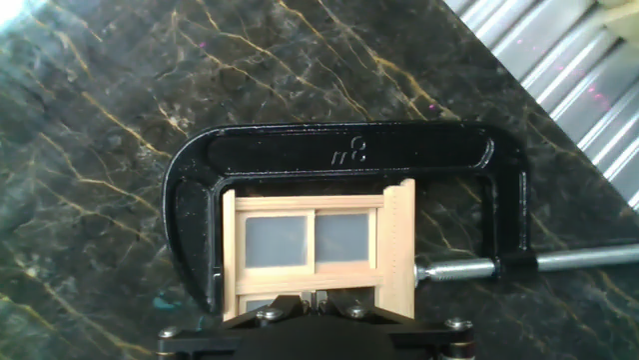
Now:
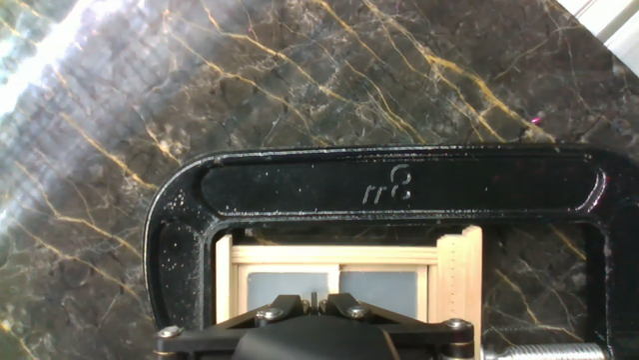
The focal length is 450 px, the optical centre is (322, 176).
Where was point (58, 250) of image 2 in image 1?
[80, 207]
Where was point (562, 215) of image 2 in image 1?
[466, 170]
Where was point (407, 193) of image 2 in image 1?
[363, 156]
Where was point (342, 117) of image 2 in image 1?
[314, 101]
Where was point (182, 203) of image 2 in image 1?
[194, 165]
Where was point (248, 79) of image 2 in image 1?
[241, 70]
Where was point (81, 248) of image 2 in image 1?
[101, 204]
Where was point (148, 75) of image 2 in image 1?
[159, 63]
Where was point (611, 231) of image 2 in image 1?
[496, 180]
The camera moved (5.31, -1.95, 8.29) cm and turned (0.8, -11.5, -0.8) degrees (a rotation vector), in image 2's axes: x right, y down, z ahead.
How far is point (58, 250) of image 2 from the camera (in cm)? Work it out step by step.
Match in image 1: (80, 207)
Lens distortion: small
Corrected for the turn = (80, 207) rotated by (-0.8, 11.5, 0.8) degrees = (186, 208)
Shift in x = 186 - 58 = 128 px
Pixels from centre = 186 - 322 = -136 px
Depth = (focal length * move right - pixels from centre * move ahead) / shift = (450 * 5.31 - (-136) * 8.29) / 128 = (2389.5 - (-1127.44)) / 128 = 3516.94 / 128 = 27.5 cm
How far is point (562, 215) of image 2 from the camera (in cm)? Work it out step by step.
Match in image 1: (466, 170)
Lens distortion: small
Corrected for the turn = (466, 170) rotated by (-0.8, 11.5, 0.8) degrees = (574, 179)
Shift in y = 179 - 215 = -36 px
Pixels from centre = 179 - 176 = 3 px
Depth = (focal length * move down - pixels from centre * move ahead) / shift = (450 * (-1.95) - 3 * 8.29) / (-36) = (-877.5 - 24.87) / (-36) = -902.37 / (-36) = 25.1 cm
